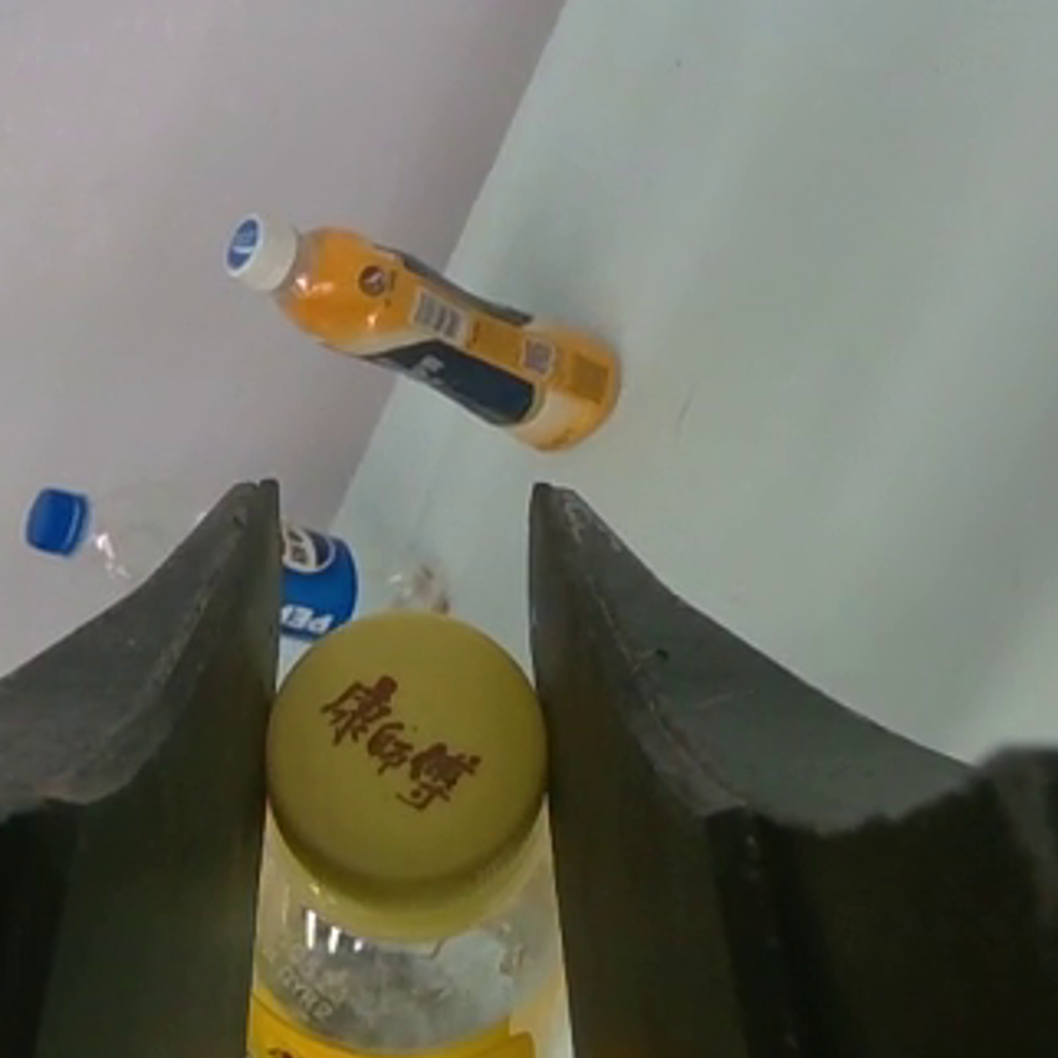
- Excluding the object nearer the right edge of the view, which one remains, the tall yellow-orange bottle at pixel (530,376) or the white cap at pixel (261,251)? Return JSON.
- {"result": "the white cap"}
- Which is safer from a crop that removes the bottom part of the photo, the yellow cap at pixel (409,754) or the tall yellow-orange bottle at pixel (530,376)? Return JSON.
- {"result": "the tall yellow-orange bottle"}
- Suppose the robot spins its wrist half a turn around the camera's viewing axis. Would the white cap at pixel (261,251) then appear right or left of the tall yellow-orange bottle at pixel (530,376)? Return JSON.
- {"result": "right"}
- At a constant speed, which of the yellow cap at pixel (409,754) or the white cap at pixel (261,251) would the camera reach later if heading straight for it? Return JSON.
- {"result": "the white cap"}
